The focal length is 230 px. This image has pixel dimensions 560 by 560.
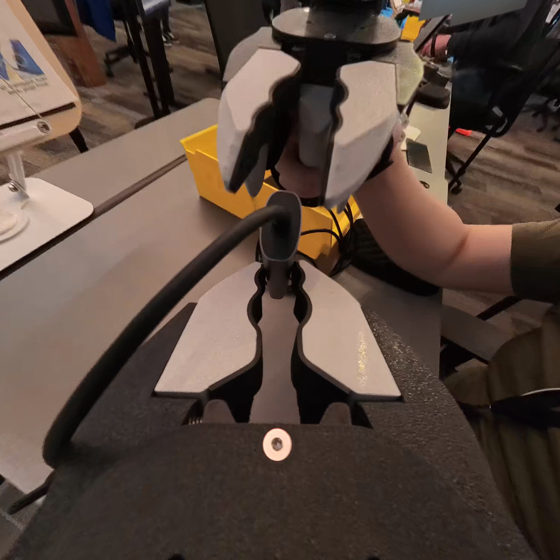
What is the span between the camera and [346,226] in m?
0.399

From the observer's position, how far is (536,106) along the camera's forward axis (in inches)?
126.88

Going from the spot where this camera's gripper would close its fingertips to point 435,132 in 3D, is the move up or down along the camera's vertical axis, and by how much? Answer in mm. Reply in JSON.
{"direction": "up", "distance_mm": 554}

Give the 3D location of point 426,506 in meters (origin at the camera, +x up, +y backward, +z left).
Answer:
(-0.040, -0.042, -0.026)

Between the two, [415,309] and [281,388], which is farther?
[415,309]

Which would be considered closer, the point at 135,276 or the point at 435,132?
the point at 135,276

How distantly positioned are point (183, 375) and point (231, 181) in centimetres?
7.1

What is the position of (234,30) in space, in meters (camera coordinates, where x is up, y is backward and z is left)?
(1.131, -1.066, 0.209)

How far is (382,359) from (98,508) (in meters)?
0.072

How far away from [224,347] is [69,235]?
440 millimetres

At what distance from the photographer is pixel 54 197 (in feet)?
1.329

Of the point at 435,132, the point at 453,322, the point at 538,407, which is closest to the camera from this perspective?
the point at 538,407

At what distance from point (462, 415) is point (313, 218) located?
29.7 cm

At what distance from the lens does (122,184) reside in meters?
0.453

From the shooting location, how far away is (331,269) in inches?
15.62

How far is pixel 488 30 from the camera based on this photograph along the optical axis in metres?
1.302

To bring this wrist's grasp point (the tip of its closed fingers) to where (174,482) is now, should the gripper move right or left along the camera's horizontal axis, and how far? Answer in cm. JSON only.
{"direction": "left", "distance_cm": 1.9}

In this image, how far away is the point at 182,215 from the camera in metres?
0.426

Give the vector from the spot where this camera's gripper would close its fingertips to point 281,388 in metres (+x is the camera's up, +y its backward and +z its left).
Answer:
(-0.138, -0.137, -0.003)

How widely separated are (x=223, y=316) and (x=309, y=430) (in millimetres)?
49

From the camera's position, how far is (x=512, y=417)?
0.896ft

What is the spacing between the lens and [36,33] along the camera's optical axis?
27.8cm

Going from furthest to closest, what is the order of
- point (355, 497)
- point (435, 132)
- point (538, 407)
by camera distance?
1. point (435, 132)
2. point (538, 407)
3. point (355, 497)

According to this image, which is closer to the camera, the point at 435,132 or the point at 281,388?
the point at 281,388

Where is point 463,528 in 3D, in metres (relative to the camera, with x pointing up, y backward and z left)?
(-0.042, -0.039, -0.031)

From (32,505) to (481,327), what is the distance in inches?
28.14

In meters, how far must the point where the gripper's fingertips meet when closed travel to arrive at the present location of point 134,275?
0.289
